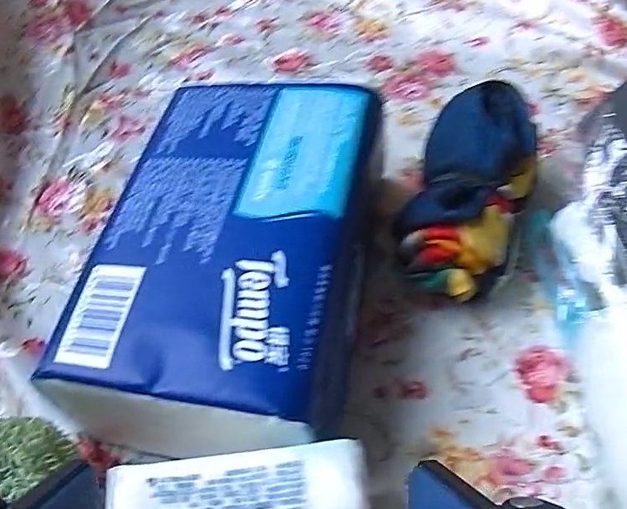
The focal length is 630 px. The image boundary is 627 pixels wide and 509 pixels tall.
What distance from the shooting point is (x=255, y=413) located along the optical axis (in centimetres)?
16.9

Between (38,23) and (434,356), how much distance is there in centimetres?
34.0

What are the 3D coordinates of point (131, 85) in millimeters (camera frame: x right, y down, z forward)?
(-113, -109, 377)

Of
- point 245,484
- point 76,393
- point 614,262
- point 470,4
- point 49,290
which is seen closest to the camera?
point 245,484

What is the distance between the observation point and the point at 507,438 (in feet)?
0.69

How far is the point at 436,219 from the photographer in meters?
0.23

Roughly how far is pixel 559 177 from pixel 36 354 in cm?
25.5

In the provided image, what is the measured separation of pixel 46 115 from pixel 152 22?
112mm

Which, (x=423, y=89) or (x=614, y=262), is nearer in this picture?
(x=614, y=262)

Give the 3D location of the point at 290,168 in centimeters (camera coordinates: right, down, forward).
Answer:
(-0.8, -3.1, 22.4)

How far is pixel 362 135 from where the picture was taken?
0.778 feet

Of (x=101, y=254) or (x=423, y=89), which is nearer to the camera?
(x=101, y=254)

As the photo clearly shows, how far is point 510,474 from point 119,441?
14.1 cm

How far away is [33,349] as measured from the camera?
252 mm

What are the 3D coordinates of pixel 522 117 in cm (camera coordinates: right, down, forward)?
(8.3, -5.5, 23.7)

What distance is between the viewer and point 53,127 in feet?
1.15

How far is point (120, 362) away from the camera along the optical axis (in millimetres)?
182

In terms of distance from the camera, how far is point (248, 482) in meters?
0.16

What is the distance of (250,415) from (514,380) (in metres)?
0.11

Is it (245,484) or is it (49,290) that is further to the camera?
(49,290)

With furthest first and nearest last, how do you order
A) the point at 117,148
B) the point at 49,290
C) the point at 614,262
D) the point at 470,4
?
1. the point at 470,4
2. the point at 117,148
3. the point at 49,290
4. the point at 614,262

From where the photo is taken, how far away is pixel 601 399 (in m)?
0.19

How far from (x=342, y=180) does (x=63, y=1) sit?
297 millimetres
